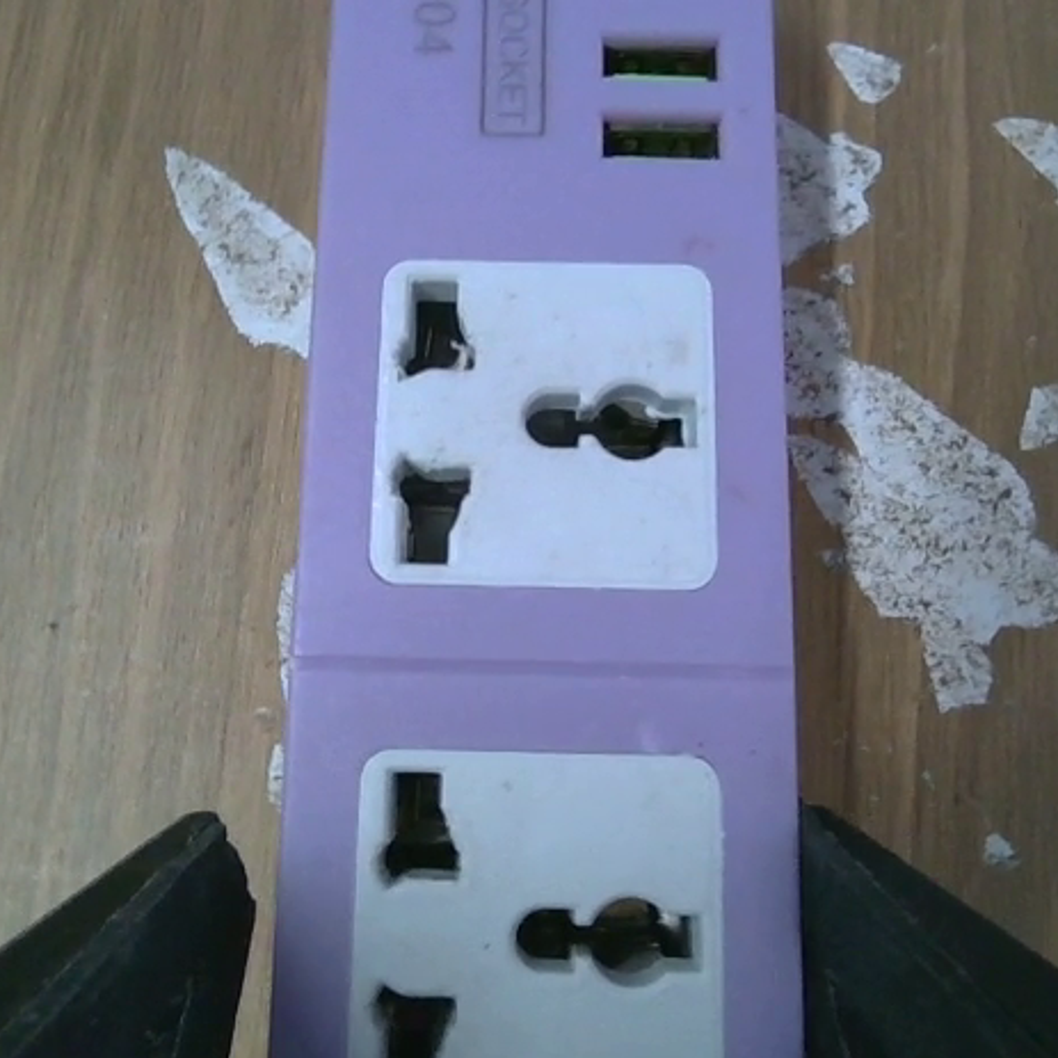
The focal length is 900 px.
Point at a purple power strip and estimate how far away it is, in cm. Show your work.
Position in the image: (471, 108)
Edge pixels: (300, 548), (787, 548)
Size in pixels = 787 - 300 = 487 px
Real size: about 4.9 cm
Distance = focal length * real size / size in pixels = 900 * 4.9 / 487 = 9.1 cm
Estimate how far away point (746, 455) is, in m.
0.092
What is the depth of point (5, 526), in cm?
11.9
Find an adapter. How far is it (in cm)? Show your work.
Position in the image: (538, 880)
Edge pixels: (300, 548), (787, 548)
Size in pixels = 787 - 300 = 487 px
Real size: about 4.9 cm
Distance = focal length * real size / size in pixels = 900 * 4.9 / 487 = 9.1 cm
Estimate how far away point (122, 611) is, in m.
0.117
